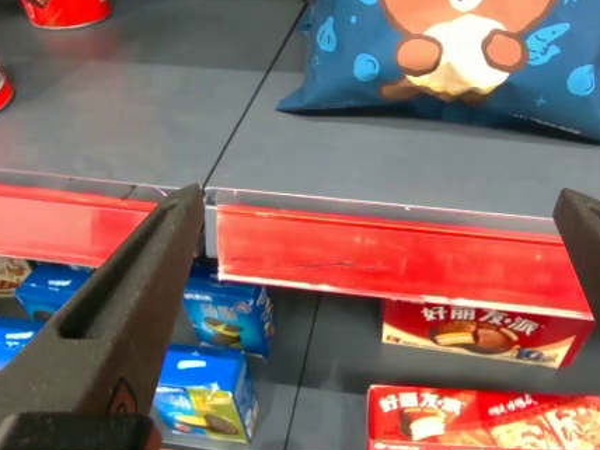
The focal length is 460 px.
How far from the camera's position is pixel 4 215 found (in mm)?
268

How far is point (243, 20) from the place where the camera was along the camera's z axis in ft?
1.412

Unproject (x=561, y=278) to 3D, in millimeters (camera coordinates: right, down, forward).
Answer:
(129, 27, 215)

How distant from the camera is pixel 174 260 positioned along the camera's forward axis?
0.348ft

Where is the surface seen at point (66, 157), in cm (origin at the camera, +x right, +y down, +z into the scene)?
(-13.4, -3.9, 28.0)

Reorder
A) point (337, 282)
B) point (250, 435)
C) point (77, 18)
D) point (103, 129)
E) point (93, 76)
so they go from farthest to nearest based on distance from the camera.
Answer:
1. point (250, 435)
2. point (77, 18)
3. point (93, 76)
4. point (103, 129)
5. point (337, 282)

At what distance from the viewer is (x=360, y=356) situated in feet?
2.123

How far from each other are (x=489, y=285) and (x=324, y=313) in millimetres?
492

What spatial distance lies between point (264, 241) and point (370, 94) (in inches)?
4.49

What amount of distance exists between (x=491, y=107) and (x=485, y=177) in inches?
2.06

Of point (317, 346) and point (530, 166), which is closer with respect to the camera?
point (530, 166)

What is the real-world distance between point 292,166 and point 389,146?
0.197 ft

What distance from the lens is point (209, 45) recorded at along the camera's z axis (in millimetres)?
393

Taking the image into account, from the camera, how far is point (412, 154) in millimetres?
265

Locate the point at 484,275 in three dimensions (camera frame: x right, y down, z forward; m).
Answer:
(0.093, 0.025, 0.223)

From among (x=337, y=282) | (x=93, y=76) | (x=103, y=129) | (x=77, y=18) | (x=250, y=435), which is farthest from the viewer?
(x=250, y=435)

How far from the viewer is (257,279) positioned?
9.81 inches

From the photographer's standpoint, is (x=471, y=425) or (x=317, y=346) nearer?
(x=471, y=425)

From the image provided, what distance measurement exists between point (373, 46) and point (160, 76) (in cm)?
17.7

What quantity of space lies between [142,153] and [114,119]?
0.049 metres

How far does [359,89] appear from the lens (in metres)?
0.275

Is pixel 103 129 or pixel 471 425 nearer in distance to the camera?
pixel 103 129

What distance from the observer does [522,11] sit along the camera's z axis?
234mm
